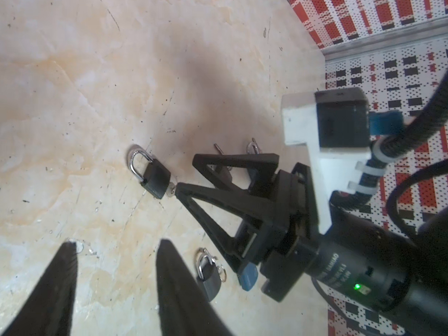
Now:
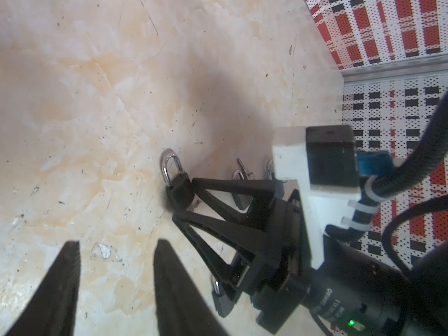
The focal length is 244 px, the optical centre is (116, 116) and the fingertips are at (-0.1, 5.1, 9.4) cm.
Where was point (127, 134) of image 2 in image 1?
[92, 128]
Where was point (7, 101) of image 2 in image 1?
out of view
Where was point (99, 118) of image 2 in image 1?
[61, 114]
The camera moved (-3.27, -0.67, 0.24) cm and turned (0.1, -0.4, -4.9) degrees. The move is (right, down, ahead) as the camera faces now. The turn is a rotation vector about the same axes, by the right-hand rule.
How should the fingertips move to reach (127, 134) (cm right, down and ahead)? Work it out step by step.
Match in image 1: (92, 128)
Lens distortion: small
With the camera's turn undone = (92, 128) rotated by (-0.1, 0.4, 4.9) degrees = (93, 126)
Shift in x = 93 - 127 = -34 px
Pixels from centre = 93 - 116 = -23 px
Depth = (focal length · move right - pixels from centre · move ahead) / shift = (244 · (-3.27) - (-23) · 0.24) / (-34) = (-797.88 - (-5.52)) / (-34) = -792.36 / (-34) = 23.3 cm
Right of the camera ≈ 1.1 cm
Down from the camera ≈ 1.5 cm
From the fingertips = (right, down, depth) - fingertips = (1.1, 1.5, 23.3) - (-0.1, 5.1, 9.4) = (1.2, -3.6, 13.9) cm
Between the fingers? no
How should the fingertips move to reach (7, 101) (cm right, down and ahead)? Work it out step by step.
Match in image 1: out of view, so can't triangulate
Depth by eye ≈ 17.3 cm
Right of the camera = (x - centre x) · depth / focal length = (7 - 116) · 17.3 / 244 = -7.7 cm
Down from the camera = (y - centre y) · depth / focal length = (101 - 116) · 17.3 / 244 = -1.1 cm
From the fingertips = (right, down, depth) - fingertips = (-7.7, -1.1, 17.3) - (-0.1, 5.1, 9.4) = (-7.6, -6.2, 7.9) cm
Between the fingers? no
